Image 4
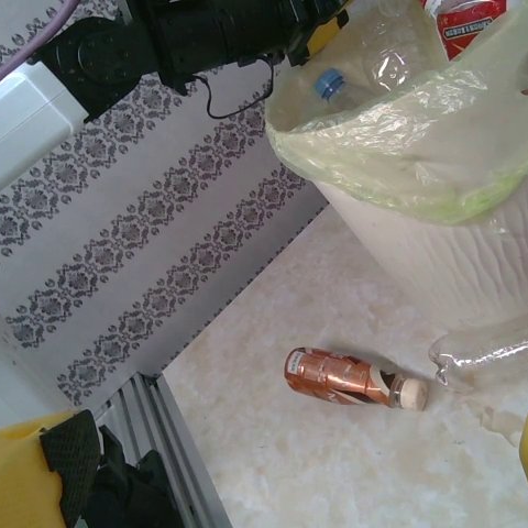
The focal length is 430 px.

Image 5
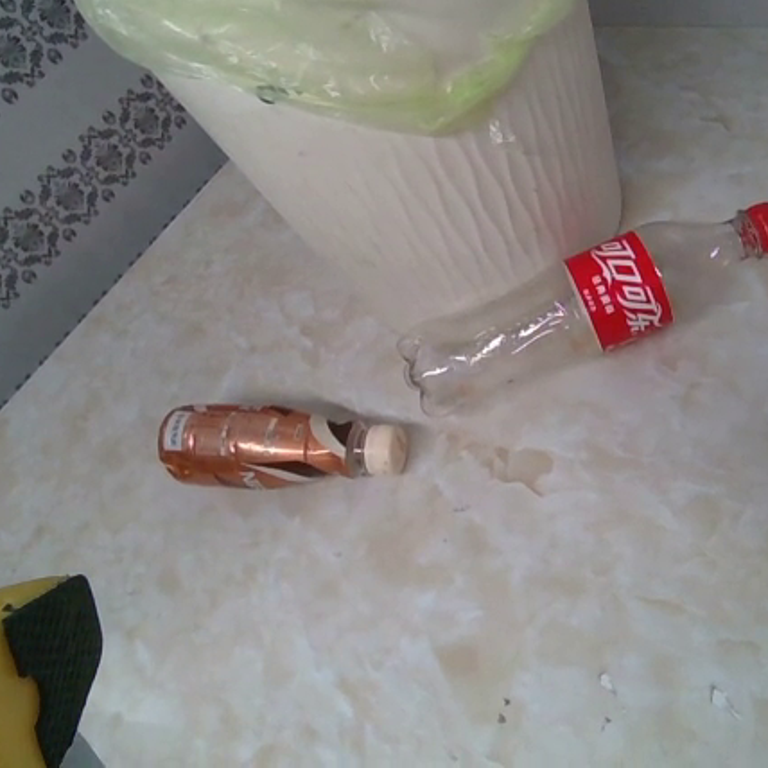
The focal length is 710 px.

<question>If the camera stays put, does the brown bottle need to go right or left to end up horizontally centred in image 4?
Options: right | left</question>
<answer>left</answer>
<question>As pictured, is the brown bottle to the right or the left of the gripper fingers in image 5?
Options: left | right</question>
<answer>left</answer>
